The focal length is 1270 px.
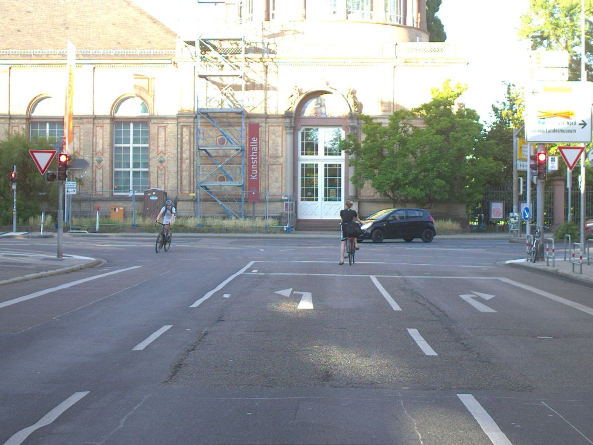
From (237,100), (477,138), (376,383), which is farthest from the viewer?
(237,100)

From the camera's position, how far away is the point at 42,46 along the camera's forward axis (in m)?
74.7

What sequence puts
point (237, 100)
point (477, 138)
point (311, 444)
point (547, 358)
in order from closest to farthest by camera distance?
1. point (311, 444)
2. point (547, 358)
3. point (477, 138)
4. point (237, 100)

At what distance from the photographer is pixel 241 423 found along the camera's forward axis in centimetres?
906

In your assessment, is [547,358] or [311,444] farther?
[547,358]

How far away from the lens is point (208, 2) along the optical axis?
69.9 meters

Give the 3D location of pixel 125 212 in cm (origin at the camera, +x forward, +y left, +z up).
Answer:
(7243, 975, 55)

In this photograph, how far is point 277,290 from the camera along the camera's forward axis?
23.8 m

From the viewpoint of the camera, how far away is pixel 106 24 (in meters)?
76.6

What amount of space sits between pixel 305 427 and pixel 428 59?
63754 mm

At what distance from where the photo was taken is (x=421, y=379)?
11451 mm

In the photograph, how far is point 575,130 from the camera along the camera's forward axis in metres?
37.8

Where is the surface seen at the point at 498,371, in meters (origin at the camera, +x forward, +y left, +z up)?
(12.21, -1.94, -1.42)

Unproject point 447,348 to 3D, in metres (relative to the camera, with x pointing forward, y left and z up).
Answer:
(14.26, -1.70, -1.41)

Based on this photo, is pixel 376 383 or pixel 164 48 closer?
pixel 376 383

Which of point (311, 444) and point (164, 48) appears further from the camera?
point (164, 48)

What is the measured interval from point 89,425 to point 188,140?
2536 inches

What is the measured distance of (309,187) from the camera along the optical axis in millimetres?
72067

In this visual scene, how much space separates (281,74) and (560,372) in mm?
60507

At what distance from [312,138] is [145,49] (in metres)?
11.2

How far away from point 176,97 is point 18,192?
1062 centimetres

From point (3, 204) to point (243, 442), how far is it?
62.2 m

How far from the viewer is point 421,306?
67.3 ft
